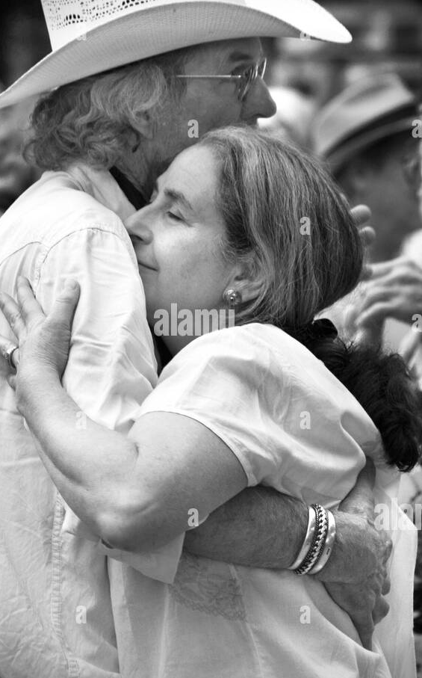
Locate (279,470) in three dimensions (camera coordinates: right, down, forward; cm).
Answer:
(11, 20, 204)

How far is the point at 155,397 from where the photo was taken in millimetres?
2004

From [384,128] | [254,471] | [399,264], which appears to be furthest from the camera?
[384,128]

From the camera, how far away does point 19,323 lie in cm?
212

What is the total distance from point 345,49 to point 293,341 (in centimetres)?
1154

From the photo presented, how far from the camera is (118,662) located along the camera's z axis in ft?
6.83

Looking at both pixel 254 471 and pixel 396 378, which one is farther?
pixel 396 378

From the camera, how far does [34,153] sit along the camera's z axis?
2.46 m

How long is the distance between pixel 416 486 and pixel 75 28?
1.63m

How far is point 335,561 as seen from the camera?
6.96 ft

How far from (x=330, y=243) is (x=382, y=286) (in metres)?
1.37

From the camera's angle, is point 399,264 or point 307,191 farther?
point 399,264

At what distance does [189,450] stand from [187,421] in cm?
5

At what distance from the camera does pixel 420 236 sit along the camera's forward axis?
4.46 metres

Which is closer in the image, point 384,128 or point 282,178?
point 282,178

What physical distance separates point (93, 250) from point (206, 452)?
1.35ft

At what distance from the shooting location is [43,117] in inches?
97.3

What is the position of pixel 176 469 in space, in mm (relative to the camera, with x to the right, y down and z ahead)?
(-49, 188, 1902)

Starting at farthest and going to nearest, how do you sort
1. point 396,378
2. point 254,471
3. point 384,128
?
point 384,128 → point 396,378 → point 254,471

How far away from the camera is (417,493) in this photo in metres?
3.49

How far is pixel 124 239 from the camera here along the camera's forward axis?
86.5 inches

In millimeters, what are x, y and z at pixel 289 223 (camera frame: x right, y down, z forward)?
(131, -192, 2216)

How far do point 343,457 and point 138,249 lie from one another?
498mm
